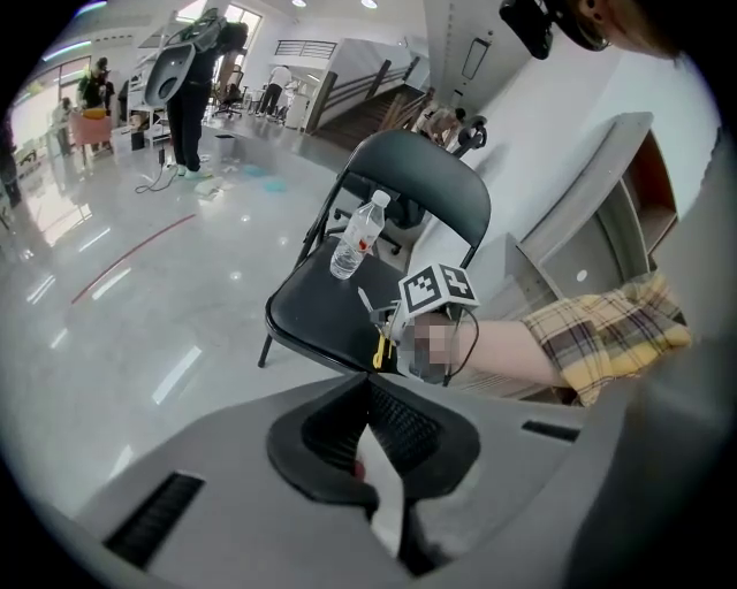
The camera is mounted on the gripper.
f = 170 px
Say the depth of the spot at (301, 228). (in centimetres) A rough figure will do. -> 114 centimetres
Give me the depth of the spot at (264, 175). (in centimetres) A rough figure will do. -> 141 centimetres
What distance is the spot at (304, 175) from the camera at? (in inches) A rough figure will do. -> 65 inches
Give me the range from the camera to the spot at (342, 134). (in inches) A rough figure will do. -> 109 inches
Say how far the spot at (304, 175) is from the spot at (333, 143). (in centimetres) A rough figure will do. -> 194 centimetres
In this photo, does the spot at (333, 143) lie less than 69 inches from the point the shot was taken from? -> no
